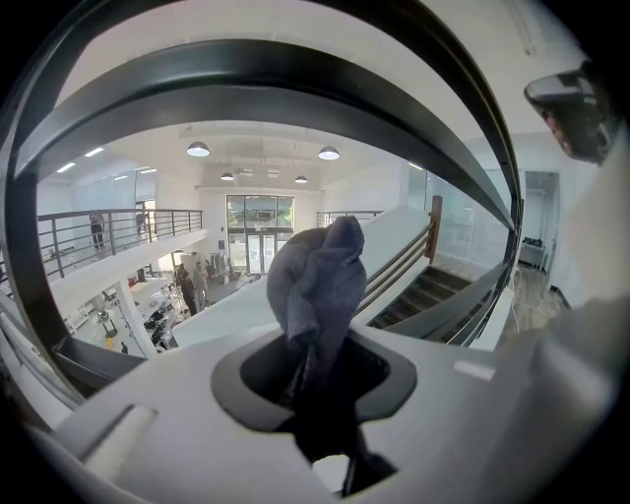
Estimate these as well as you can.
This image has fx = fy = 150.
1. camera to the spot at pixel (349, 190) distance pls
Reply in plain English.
The camera is separated from the spot at pixel (349, 190) by 3737 millimetres.
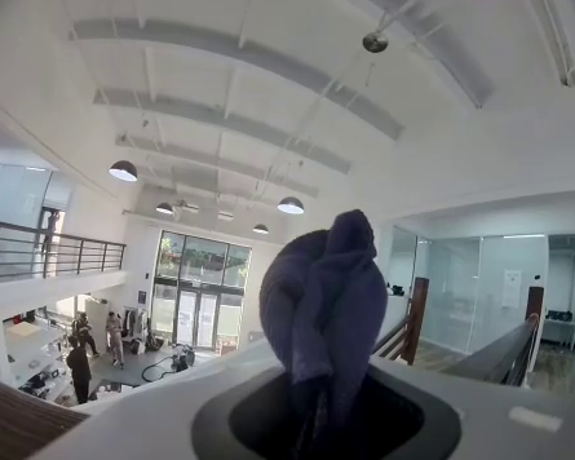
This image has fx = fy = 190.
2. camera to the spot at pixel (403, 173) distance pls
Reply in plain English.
The camera is separated from the spot at pixel (403, 173) by 2103 millimetres.
